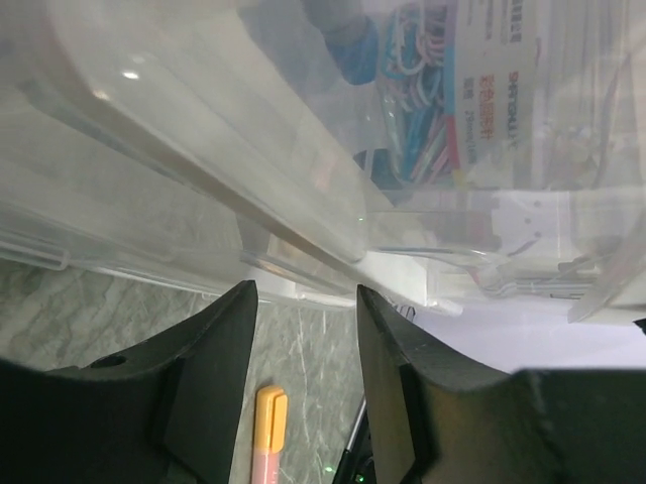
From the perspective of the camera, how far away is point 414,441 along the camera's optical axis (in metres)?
0.06

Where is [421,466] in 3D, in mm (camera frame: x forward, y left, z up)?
(65, -17, -37)

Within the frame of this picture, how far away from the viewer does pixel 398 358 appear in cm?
7.9

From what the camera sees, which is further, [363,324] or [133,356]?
[363,324]

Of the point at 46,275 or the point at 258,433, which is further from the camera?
the point at 258,433

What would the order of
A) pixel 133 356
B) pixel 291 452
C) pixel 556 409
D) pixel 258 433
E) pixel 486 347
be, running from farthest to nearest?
pixel 486 347 → pixel 291 452 → pixel 258 433 → pixel 133 356 → pixel 556 409

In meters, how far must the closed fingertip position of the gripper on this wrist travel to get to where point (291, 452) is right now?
0.25

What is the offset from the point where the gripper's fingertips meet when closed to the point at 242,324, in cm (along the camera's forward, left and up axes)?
(-2.3, 1.9, -0.8)

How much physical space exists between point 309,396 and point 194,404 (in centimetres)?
30.4

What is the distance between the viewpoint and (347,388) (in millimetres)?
440

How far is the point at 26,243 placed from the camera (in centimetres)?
16.0

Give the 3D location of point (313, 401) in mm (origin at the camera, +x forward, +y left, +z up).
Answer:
(371, 8, -148)

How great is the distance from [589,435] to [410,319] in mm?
646

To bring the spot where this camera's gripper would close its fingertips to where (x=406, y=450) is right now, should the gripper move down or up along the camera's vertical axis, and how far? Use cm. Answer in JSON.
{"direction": "down", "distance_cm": 1.7}

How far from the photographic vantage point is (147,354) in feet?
0.26

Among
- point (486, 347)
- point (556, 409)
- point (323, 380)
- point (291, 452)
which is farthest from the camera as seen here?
point (486, 347)

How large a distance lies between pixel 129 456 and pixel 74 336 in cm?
14.3

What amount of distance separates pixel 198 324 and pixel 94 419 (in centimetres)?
4.9

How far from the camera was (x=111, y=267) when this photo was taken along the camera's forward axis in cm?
19.2

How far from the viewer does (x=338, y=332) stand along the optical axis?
417 mm

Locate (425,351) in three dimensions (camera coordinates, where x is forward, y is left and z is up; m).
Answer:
(0.084, -0.022, -0.023)

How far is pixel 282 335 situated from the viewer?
12.77 inches

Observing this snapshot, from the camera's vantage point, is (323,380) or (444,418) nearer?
(444,418)

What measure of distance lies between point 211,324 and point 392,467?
5.3 centimetres

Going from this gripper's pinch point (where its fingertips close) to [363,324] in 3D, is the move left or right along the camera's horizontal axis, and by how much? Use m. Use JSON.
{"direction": "right", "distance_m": 0.020}

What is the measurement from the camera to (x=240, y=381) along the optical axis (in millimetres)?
125

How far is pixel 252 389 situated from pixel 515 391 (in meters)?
0.28
